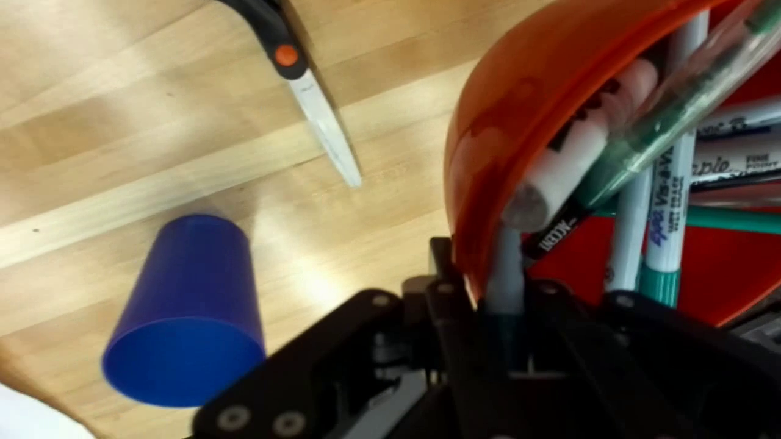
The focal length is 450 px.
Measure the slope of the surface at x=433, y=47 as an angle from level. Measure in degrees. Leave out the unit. 0
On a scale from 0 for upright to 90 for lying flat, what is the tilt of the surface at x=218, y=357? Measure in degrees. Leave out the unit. 9
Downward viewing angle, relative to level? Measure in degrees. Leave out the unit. 49
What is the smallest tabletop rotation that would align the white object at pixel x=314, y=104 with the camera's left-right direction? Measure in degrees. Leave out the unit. 71
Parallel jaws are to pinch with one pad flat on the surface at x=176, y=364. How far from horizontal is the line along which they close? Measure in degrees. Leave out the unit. 7
